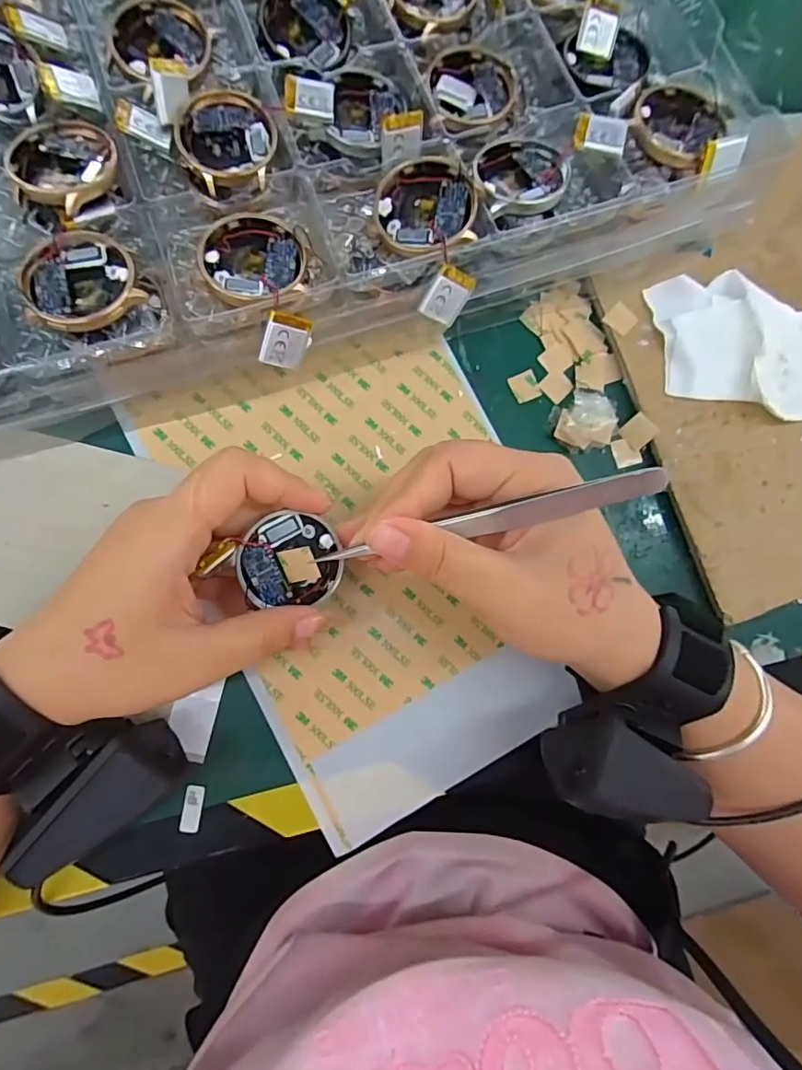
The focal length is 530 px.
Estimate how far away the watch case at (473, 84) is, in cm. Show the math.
Opposite edges: (430, 89), (518, 89)
Real size ≈ 4.3 cm
Size in pixels = 518 - 430 = 88 px
Depth = focal length · real size / size in pixels = 530 · 4.3 / 88 = 25.9 cm
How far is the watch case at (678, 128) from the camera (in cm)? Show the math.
Opposite edges: (630, 128), (726, 128)
Real size ≈ 4.6 cm
Size in pixels = 726 - 630 = 96 px
Depth = focal length · real size / size in pixels = 530 · 4.6 / 96 = 25.4 cm
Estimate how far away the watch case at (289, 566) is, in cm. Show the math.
Opposite edges: (234, 563), (344, 564)
Real size ≈ 4.5 cm
Size in pixels = √((344 - 234)² + (564 - 563)²) = 110 px
Depth = focal length · real size / size in pixels = 530 · 4.5 / 110 = 21.7 cm
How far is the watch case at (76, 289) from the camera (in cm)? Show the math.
Opposite edges: (21, 294), (149, 294)
Real size ≈ 5.3 cm
Size in pixels = 149 - 21 = 128 px
Depth = focal length · real size / size in pixels = 530 · 5.3 / 128 = 21.9 cm
